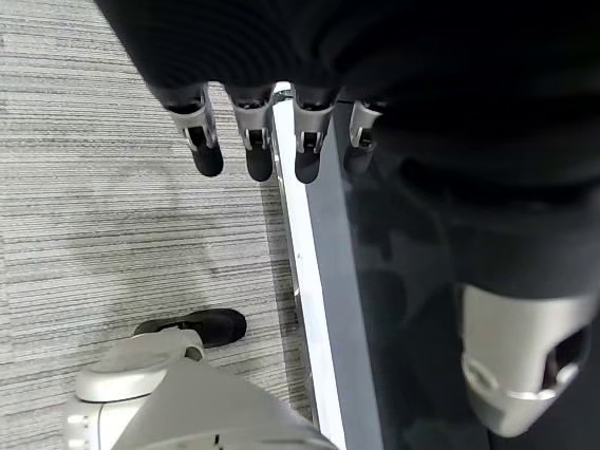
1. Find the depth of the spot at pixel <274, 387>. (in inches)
24.3 in
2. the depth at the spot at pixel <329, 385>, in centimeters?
50.2 cm
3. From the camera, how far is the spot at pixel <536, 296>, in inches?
2.5 in
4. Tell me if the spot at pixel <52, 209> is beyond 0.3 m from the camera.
yes
